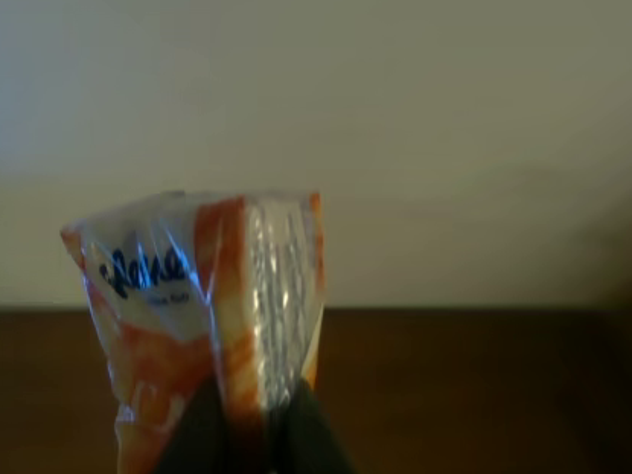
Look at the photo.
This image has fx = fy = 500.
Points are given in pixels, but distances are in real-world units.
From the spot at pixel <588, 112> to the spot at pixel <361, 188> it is 15.5 cm.
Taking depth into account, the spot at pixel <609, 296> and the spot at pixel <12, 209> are 72.6 cm apart.
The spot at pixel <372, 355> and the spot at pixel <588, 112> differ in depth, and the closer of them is the spot at pixel <588, 112>.
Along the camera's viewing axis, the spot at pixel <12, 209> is 24.3 cm out.
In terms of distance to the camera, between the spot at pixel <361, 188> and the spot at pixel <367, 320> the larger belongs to the spot at pixel <367, 320>.
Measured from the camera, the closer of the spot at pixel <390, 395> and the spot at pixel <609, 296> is the spot at pixel <390, 395>.
